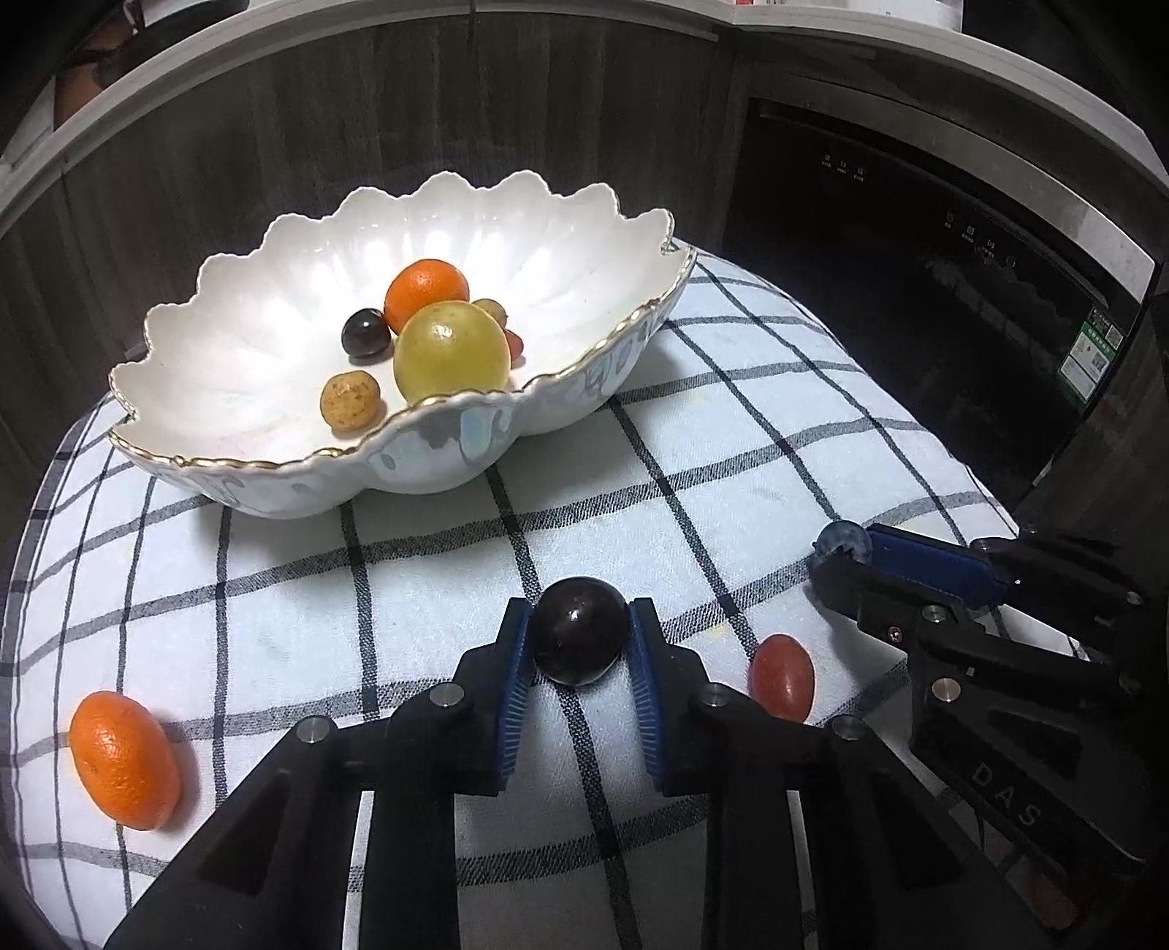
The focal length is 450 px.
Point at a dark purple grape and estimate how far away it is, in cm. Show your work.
Pixel: (578, 628)
Edges: (537, 603), (617, 657)
Size in pixels = √((617 - 537)² + (657 - 603)²) = 97 px
Real size ≈ 2.5 cm
Distance from the camera = focal length × real size / size in pixels = 450 × 2.5 / 97 = 11.6 cm
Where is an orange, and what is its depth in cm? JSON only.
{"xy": [428, 281], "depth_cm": 18.5}
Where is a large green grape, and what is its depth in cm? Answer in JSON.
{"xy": [452, 348], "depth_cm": 15.2}
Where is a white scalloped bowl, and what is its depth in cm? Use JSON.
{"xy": [221, 397], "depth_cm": 17.1}
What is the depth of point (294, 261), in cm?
22.5
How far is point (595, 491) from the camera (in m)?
0.166
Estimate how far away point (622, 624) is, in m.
0.111
